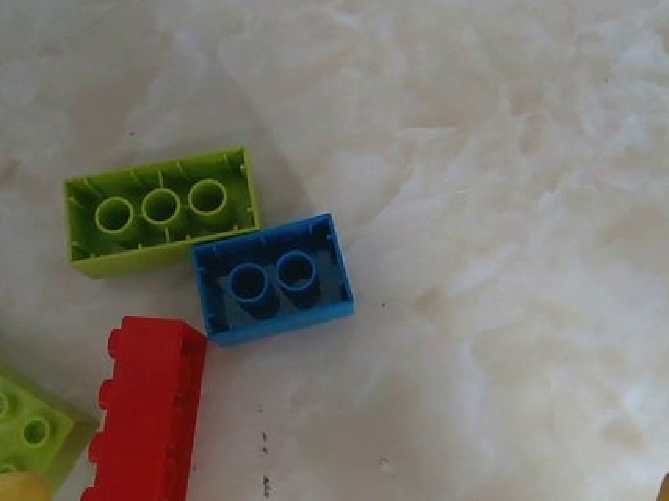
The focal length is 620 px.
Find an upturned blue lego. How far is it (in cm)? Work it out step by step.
Pixel: (273, 277)
Edge pixels: (259, 231), (283, 330)
Apparent size = √((283 − 259)² + (330 − 231)²) = 102 px
Real size ≈ 3.4 cm
Distance = focal length × real size / apparent size = 620 × 3.4 / 102 = 20.7 cm
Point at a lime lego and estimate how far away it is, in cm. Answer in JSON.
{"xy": [160, 207], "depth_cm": 21.4}
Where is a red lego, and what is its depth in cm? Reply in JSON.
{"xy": [146, 426], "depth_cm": 18.0}
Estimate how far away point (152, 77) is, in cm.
24.6
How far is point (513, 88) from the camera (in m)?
0.24
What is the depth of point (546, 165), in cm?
23.4
